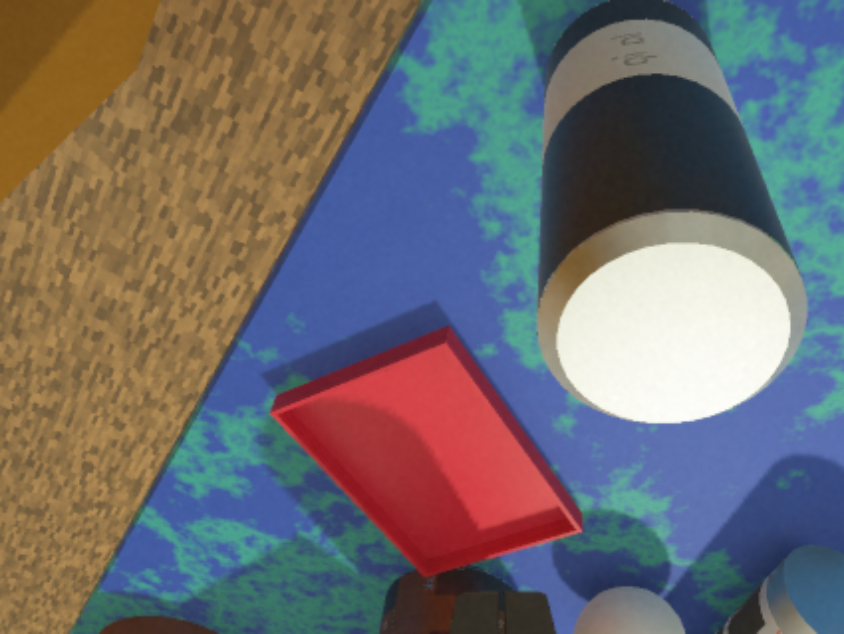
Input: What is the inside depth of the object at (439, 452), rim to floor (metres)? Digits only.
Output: 0.009
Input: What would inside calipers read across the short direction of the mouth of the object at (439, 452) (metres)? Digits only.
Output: 0.083
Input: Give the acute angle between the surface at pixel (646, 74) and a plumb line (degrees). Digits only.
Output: 0
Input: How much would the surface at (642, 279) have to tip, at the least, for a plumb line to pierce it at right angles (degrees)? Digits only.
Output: 0
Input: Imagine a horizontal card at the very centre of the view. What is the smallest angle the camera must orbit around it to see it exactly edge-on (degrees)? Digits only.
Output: 52
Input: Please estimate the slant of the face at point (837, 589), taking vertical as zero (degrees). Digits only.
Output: 0
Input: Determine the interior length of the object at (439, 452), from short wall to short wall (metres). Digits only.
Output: 0.122
